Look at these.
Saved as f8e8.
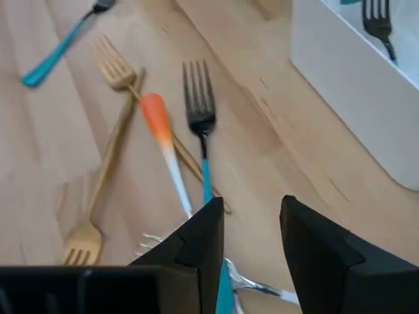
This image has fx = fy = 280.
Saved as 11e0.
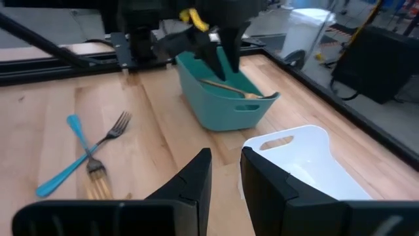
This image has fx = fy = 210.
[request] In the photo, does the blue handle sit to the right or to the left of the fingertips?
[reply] left
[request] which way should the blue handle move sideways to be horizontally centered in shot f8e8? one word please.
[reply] right
